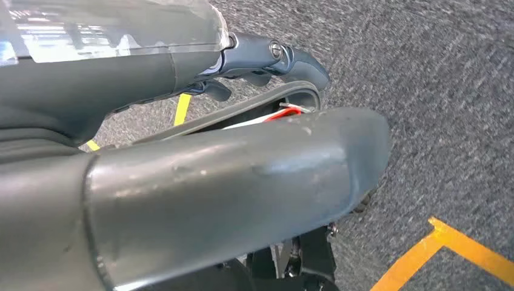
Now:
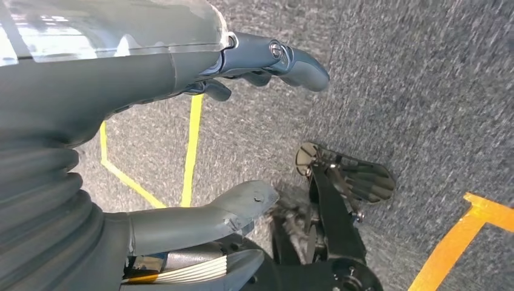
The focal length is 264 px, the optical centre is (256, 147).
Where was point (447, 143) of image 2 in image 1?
[422, 170]
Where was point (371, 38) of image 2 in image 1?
[372, 58]
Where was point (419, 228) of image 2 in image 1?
[384, 242]
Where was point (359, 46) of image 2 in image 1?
[358, 64]
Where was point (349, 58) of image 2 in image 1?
[347, 73]
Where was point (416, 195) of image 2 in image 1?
[387, 212]
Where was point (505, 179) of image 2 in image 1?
[467, 209]
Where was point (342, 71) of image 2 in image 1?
[338, 84]
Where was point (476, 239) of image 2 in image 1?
[432, 259]
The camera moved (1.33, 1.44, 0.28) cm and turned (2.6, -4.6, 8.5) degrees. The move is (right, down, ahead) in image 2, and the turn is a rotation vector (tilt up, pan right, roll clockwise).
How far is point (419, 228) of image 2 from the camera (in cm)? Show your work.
Match in image 1: (384, 242)
Lens distortion: small
Corrected for the turn = (384, 242) rotated by (-2.6, 4.6, -8.5) degrees = (428, 237)
Shift in x = 428 − 419 = 9 px, too small to triangulate
Depth by eye ≈ 34.7 cm
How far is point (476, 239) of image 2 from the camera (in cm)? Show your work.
Match in image 1: (432, 259)
Lens distortion: small
Corrected for the turn = (432, 259) rotated by (-2.6, 4.6, -8.5) degrees = (485, 250)
Shift in y = 250 − 239 = 11 px
Pixels from centre = 250 − 147 = 103 px
Depth = (focal length × move down − pixels from centre × move ahead) / shift = (264 × 1.44 − 103 × 0.28) / 11 = (380.16 − 28.84) / 11 = 351.32 / 11 = 31.9 cm
